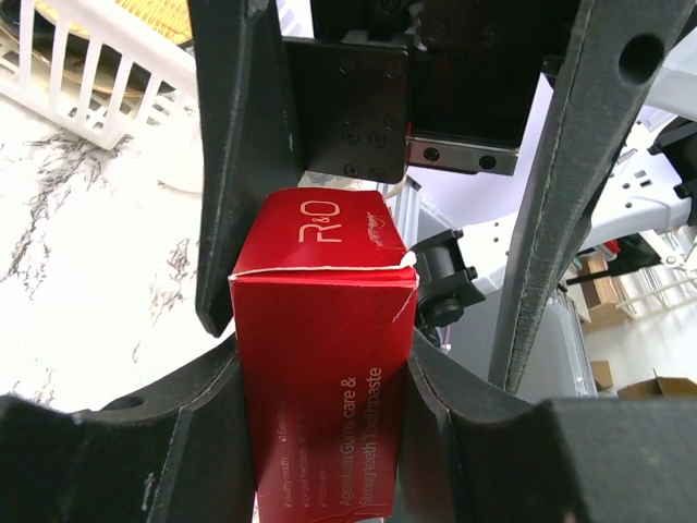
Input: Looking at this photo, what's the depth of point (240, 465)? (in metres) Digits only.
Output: 0.090
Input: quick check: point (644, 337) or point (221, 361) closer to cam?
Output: point (221, 361)
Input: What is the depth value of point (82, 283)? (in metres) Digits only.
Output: 0.341
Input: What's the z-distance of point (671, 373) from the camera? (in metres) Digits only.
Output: 2.164
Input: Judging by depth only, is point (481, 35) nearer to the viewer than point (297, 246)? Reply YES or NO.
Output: NO
